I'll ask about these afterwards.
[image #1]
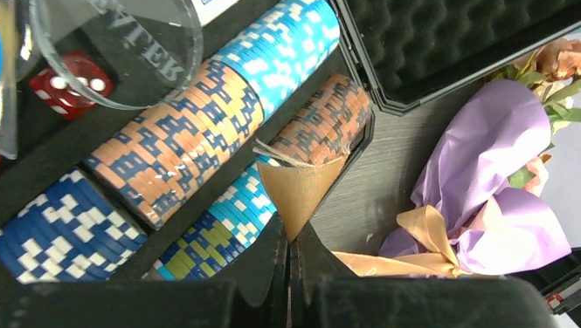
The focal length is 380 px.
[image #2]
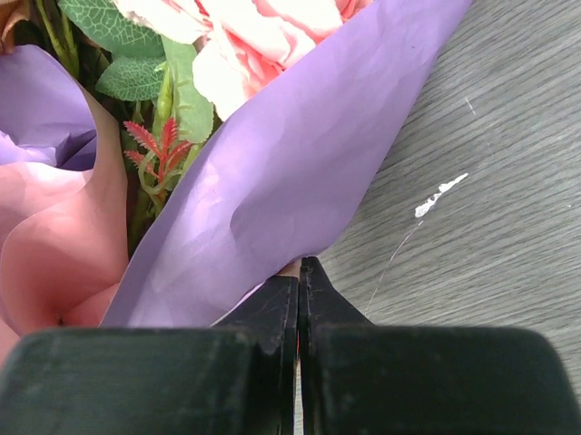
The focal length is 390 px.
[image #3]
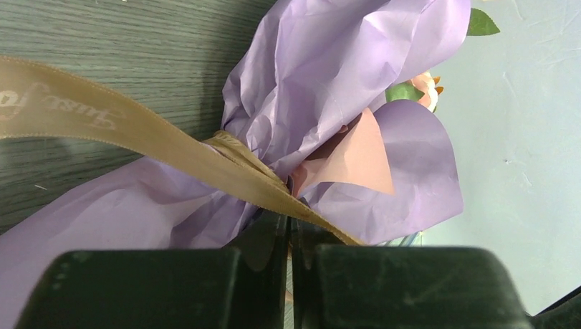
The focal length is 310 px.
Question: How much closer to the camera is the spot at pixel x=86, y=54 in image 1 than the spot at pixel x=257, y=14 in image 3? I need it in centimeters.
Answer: 6.5 cm

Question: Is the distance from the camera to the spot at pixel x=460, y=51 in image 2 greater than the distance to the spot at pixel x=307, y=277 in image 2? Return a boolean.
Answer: true

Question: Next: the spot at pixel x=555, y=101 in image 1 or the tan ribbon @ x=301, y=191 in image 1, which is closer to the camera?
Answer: the tan ribbon @ x=301, y=191 in image 1

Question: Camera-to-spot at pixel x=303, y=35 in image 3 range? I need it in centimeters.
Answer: 15.3 cm

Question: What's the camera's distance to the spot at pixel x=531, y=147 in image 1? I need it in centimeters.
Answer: 33.9 cm

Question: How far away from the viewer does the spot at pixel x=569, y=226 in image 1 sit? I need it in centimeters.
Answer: 68.5 cm

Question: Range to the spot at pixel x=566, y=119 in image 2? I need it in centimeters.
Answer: 13.4 cm

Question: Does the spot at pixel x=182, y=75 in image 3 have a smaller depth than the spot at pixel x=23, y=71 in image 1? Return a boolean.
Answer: false

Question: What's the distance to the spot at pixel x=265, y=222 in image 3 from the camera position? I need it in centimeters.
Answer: 10.8 cm

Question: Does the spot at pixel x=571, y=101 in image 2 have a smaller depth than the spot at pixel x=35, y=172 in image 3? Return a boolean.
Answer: false

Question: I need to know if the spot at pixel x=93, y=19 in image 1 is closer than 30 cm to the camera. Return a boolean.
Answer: true

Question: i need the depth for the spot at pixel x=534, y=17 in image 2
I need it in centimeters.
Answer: 13.1 cm

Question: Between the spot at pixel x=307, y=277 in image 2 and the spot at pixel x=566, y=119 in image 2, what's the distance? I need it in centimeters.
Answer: 10.8 cm

